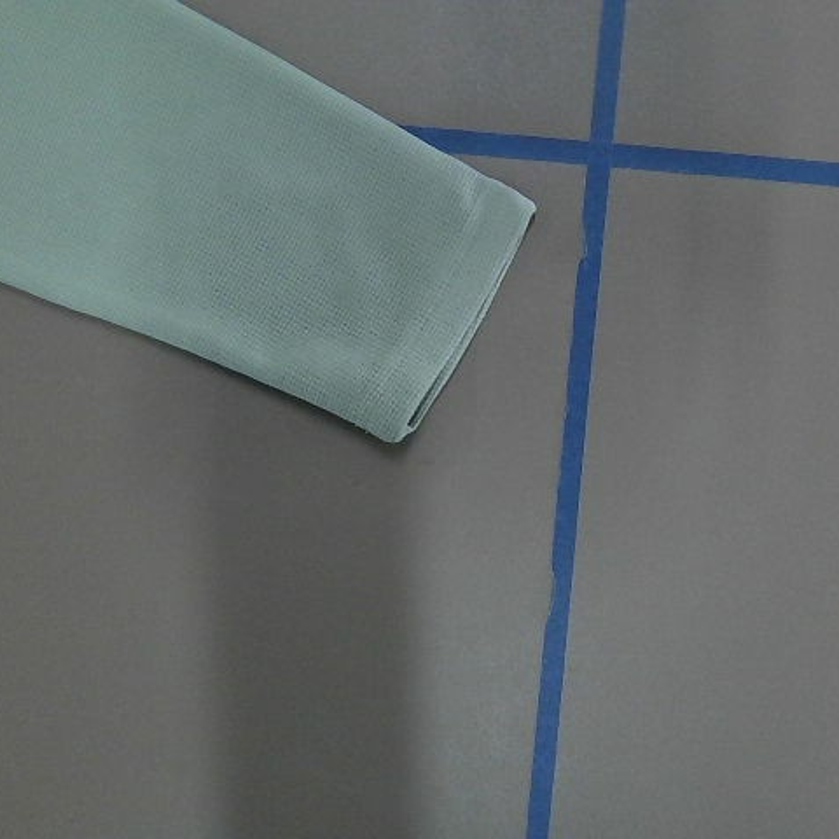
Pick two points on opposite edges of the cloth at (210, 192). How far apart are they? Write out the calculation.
True size ≈ 13.0 cm
Edges: (152, 334), (268, 53)
Apparent size = √((268 - 152)² + (334 - 53)²) = 304 px
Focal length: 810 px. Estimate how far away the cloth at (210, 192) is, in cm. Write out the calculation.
Distance from the camera = focal length · true size / apparent size = 810 · 13.0 / 304 = 34.6 cm
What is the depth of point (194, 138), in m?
0.347
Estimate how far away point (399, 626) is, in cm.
35.7
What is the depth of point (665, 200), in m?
0.350
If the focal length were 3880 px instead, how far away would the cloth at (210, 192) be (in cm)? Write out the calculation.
Distance from the camera = focal length · true size / apparent size = 3880 · 13.0 / 304 = 165.9 cm
